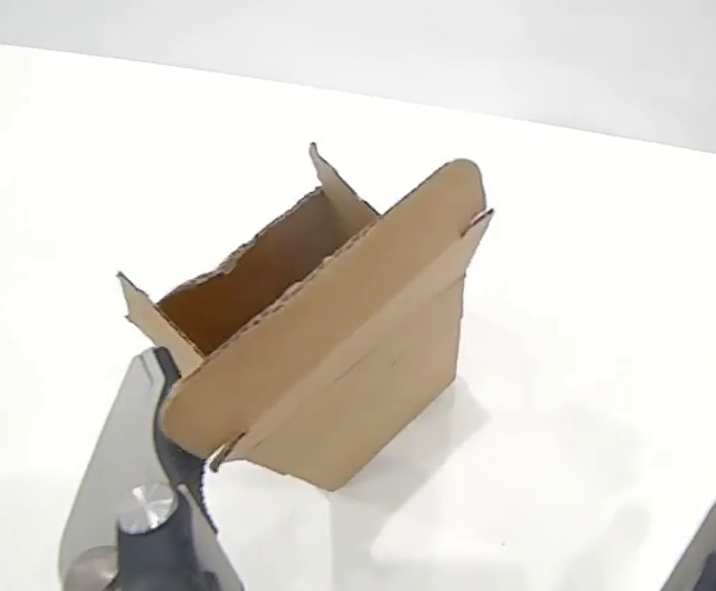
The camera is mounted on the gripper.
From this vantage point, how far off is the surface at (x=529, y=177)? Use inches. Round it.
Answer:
About 12 in.
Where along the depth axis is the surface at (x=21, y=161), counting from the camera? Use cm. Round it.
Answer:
About 37 cm from the camera.
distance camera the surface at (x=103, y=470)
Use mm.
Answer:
The depth is 105 mm.
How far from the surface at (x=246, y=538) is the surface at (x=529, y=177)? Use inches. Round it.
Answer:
Somewhere around 9 in.
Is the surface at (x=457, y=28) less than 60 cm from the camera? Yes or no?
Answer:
no
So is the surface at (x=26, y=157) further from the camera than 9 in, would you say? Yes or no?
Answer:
yes
